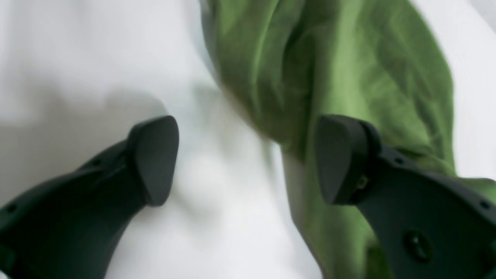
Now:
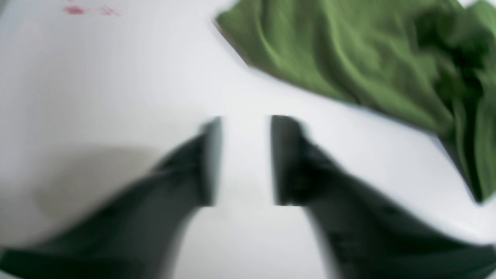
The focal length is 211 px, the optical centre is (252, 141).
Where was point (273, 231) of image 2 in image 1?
out of view
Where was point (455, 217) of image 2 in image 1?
out of view
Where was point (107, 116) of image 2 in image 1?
out of view
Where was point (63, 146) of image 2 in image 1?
out of view
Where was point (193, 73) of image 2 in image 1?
out of view
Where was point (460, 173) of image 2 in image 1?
out of view
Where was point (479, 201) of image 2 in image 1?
out of view
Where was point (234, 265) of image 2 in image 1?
out of view
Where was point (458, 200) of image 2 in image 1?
out of view
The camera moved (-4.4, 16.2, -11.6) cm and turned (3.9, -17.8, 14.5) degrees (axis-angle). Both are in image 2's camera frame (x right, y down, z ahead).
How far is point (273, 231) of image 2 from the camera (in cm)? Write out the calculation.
Same point in image 1: out of view, so can't triangulate
Estimated depth ≈ 19.1 cm
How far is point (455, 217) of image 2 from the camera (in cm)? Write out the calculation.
Same point in image 1: out of view, so can't triangulate
Estimated depth ≈ 18.5 cm
